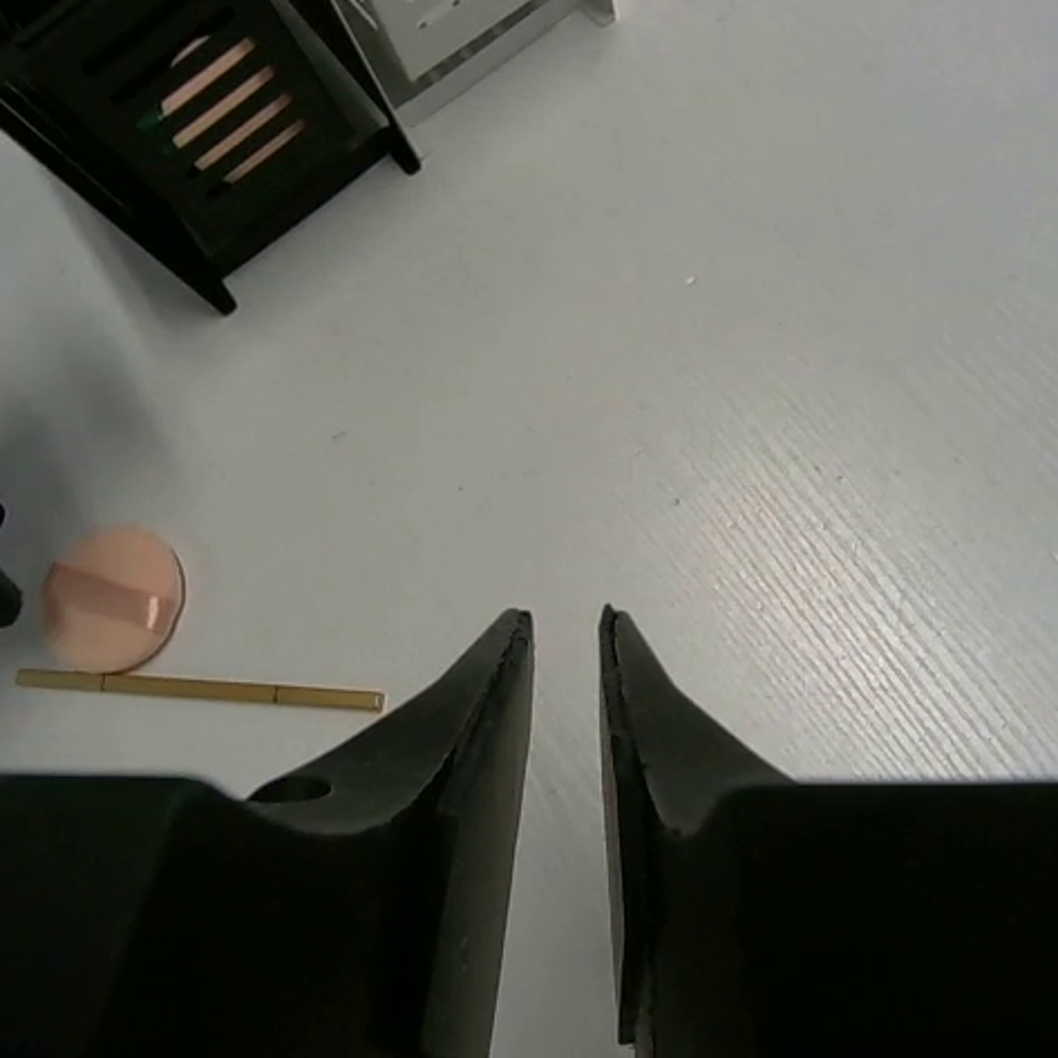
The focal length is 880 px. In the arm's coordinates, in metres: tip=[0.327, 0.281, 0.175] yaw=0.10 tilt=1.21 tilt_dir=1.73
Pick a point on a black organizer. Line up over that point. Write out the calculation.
Black organizer: at (195, 108)
Going straight down, the gripper lands at: (661, 726)
Offset right in the image ≈ -0.155 m
Offset up in the image ≈ 0.209 m
Image right, in the arm's axes = (cos(yaw), sin(yaw)) = (cos(0.10), sin(0.10)) = (0.995, 0.100)
Image up, in the arm's axes = (-sin(yaw), cos(yaw)) = (-0.100, 0.995)
Move = offset right · image right + offset up · image up = -0.155 · (0.995, 0.100) + 0.209 · (-0.100, 0.995) = (-0.175, 0.192) m
Goal = tip + move = (0.327, 0.281) + (-0.175, 0.192) = (0.152, 0.473) m
Length of the move = √((-0.175)² + 0.192²) = 0.260 m
Lined up before the move (within 0.02 m)? 0.260 ≥ 0.02, so no
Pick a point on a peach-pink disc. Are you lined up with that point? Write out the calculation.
Peach-pink disc: at (117, 589)
Going straight down, the gripper lands at: (661, 726)
Offset right in the image ≈ -0.213 m
Offset up in the image ≈ 0.053 m
Image right, in the arm's axes = (cos(yaw), sin(yaw)) = (cos(0.10), sin(0.10)) = (0.995, 0.100)
Image up, in the arm's axes = (-sin(yaw), cos(yaw)) = (-0.100, 0.995)
Move = offset right · image right + offset up · image up = -0.213 · (0.995, 0.100) + 0.053 · (-0.100, 0.995) = (-0.217, 0.031) m
Goal = tip + move = (0.327, 0.281) + (-0.217, 0.031) = (0.110, 0.312) m
Length of the move = √((-0.217)² + 0.031²) = 0.219 m
Lined up (within 0.02 m)? 0.219 ≥ 0.02, so no
